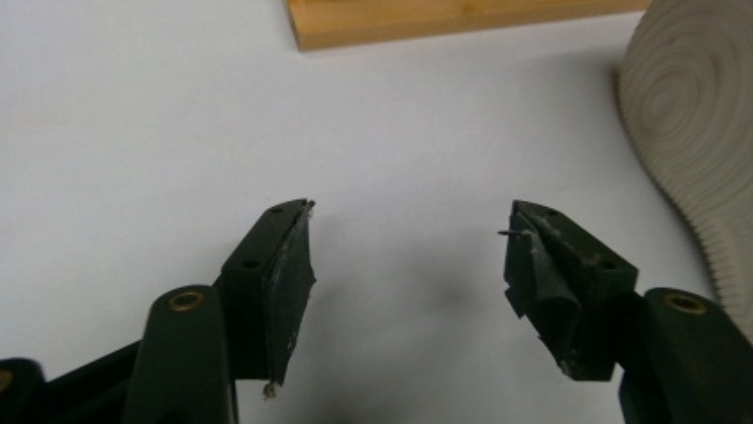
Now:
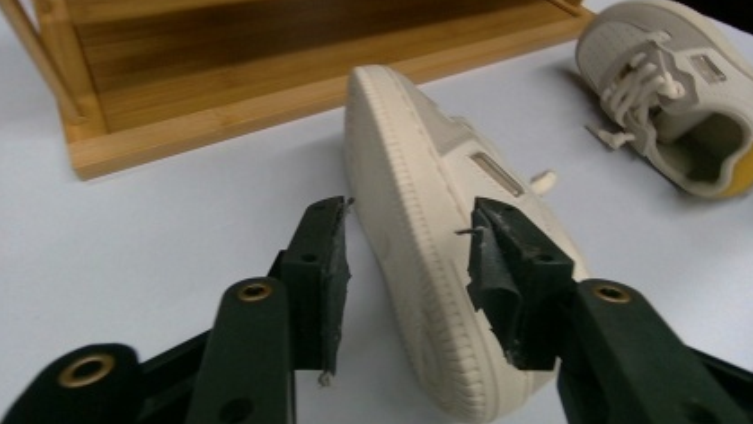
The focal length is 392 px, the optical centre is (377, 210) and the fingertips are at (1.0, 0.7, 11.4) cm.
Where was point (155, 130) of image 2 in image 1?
[382, 6]
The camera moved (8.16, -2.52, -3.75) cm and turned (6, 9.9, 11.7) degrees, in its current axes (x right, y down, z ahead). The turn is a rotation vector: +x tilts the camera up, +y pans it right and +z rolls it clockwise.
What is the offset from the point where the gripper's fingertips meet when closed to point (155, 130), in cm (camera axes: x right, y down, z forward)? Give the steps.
Same point in image 1: (382, 6)
Lens distortion: small
Without the rotation = (382, 6) rotated by (-6, -9.9, -11.7) degrees = (279, 62)
Parallax in x = 279 − 155 = 124 px
Pixels from centre = 279 − 377 = -98 px
Depth = (focal length × move right − pixels from centre × move ahead) ÷ parallax = (392 × 8.16 − (-98) × (-3.75)) ÷ 124 = (3198.72 − 367.5) ÷ 124 = 2831.22 ÷ 124 = 22.8 cm
Right of the camera ≈ -13.1 cm
Down from the camera ≈ -4.7 cm
From the fingertips = (right, down, depth) − fingertips = (-13.1, -4.7, 22.8) − (1.0, 0.7, 11.4) = (-14.1, -5.4, 11.4) cm
Between the fingers? no
